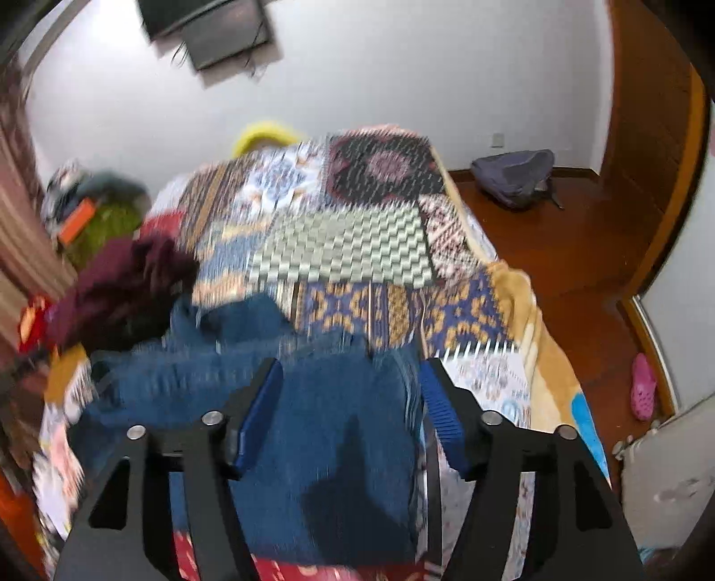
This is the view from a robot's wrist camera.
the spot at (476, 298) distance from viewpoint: 28 centimetres
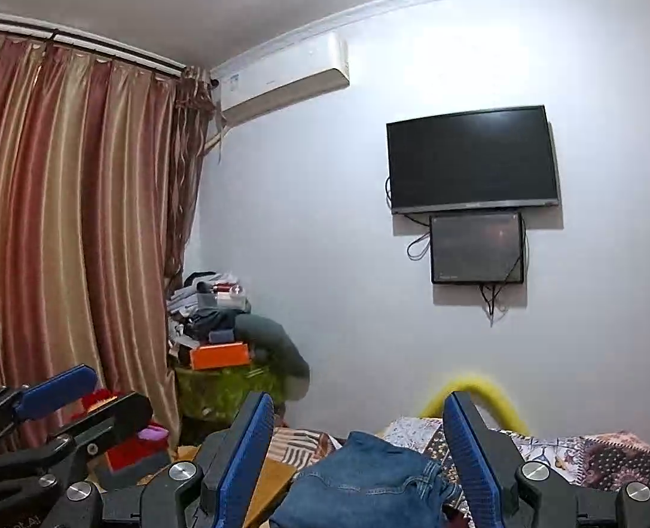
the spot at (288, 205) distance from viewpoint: 198 centimetres
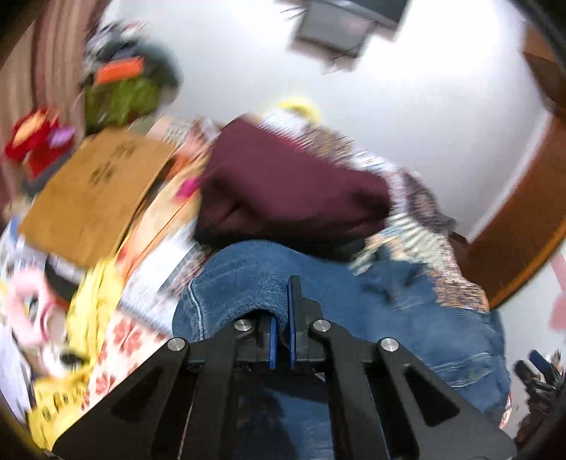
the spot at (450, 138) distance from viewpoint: 115 centimetres
